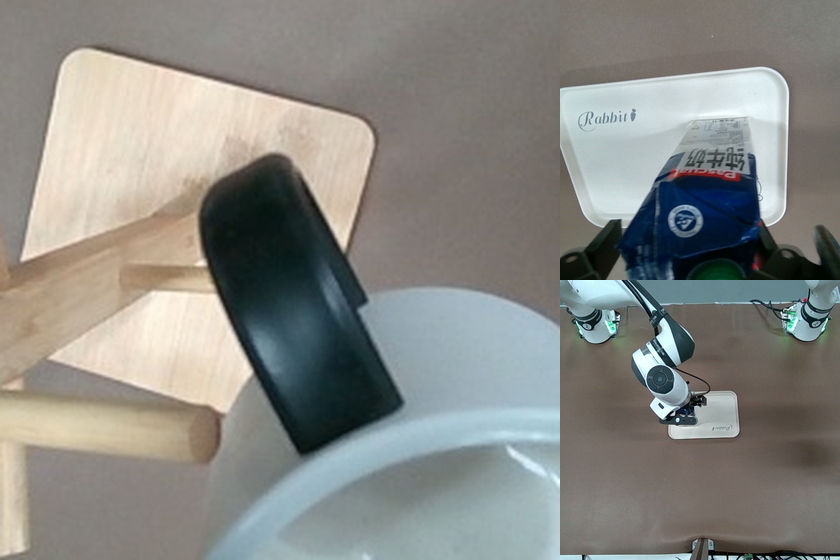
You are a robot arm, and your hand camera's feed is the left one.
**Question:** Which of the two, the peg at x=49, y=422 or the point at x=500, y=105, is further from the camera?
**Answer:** The point at x=500, y=105

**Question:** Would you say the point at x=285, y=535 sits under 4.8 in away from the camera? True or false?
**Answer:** False

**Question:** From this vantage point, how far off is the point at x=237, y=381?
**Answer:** 496 mm

